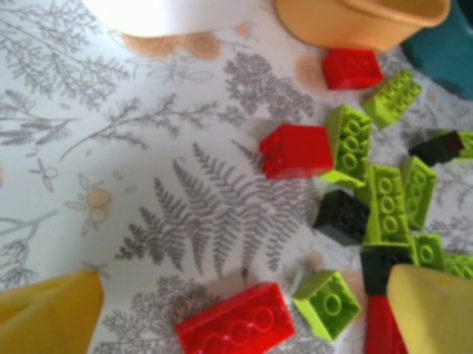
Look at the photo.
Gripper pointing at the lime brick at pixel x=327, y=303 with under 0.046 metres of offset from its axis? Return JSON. {"result": false}
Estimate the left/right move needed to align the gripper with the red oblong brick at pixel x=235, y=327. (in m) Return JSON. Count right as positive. {"right_m": -0.004}
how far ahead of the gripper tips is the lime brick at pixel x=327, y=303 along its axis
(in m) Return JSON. {"result_m": 0.066}
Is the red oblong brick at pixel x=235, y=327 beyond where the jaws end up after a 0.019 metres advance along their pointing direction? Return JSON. {"result": true}
